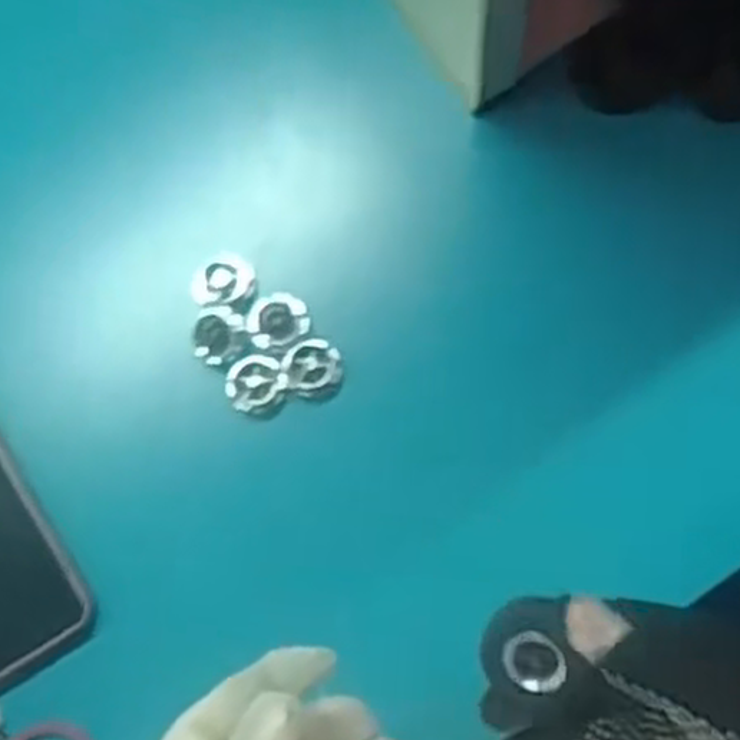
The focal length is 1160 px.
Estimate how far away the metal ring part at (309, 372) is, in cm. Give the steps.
Endpoints: (282, 368), (344, 368)
Physical size ≈ 2.8 cm
Apparent size = 344 − 282 = 62 px
Distance from the camera = focal length × physical size / apparent size = 1160 × 2.8 / 62 = 52.4 cm
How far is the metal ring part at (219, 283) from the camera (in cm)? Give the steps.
Endpoints: (190, 284), (257, 284)
Physical size ≈ 3.1 cm
Apparent size = 257 − 190 = 67 px
Distance from the camera = focal length × physical size / apparent size = 1160 × 3.1 / 67 = 53.7 cm
